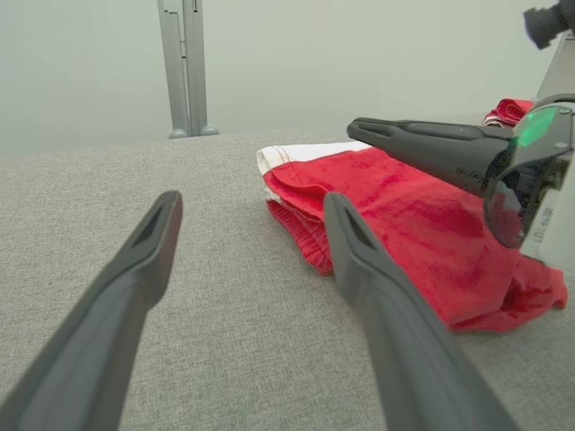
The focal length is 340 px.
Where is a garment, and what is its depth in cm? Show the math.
Pixel: (426, 223)
Opposite edges: (262, 176), (567, 301)
Size in pixels = sqrt((567 - 262)^2 + (301 - 176)^2) = 330 px
Actual size: about 20.7 cm
Distance = focal length * actual size / size in pixels = 340 * 20.7 / 330 = 21.3 cm
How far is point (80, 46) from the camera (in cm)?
61.4
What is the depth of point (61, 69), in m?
0.625
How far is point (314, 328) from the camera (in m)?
0.195
